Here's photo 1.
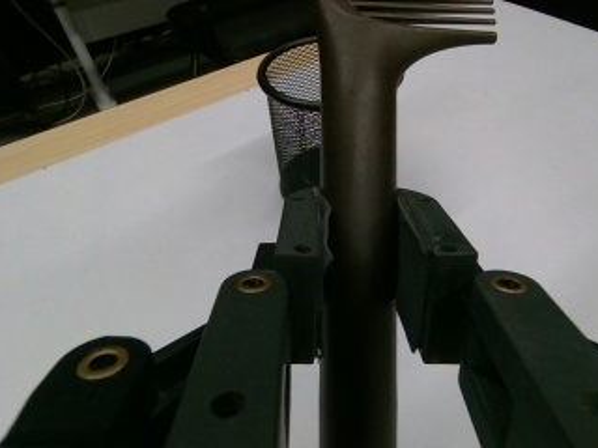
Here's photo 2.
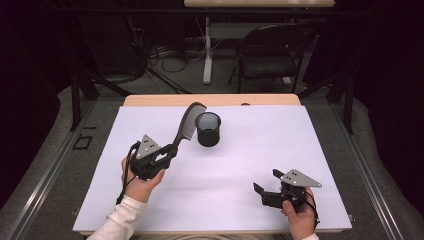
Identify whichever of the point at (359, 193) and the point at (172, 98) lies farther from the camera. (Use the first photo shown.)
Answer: point at (172, 98)
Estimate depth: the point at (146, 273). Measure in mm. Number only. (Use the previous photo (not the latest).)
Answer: 279
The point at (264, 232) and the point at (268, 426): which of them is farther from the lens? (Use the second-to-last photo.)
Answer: point at (264, 232)
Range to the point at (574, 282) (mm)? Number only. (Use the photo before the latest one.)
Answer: 242
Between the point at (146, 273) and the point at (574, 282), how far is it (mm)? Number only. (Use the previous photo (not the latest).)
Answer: 278
